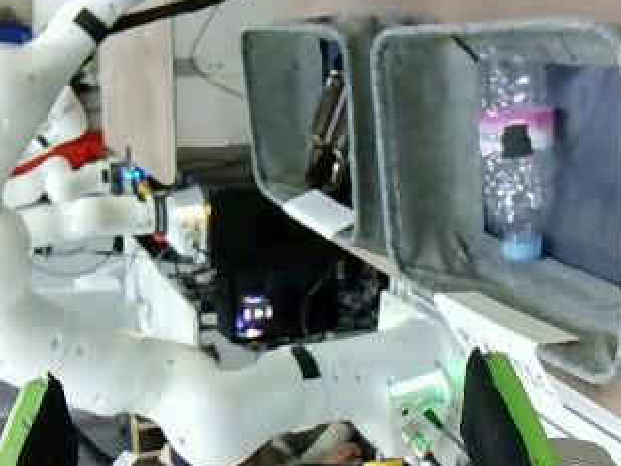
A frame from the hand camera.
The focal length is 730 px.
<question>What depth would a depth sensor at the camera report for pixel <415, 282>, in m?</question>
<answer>0.630 m</answer>
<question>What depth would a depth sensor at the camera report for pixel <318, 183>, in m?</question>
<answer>0.950 m</answer>
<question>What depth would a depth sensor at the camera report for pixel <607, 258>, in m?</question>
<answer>0.522 m</answer>
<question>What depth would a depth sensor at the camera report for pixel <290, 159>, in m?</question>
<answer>0.953 m</answer>
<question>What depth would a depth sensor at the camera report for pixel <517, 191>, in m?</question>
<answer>0.557 m</answer>
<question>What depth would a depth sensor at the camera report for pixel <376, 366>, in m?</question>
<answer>0.967 m</answer>
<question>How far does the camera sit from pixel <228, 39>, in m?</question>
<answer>2.766 m</answer>
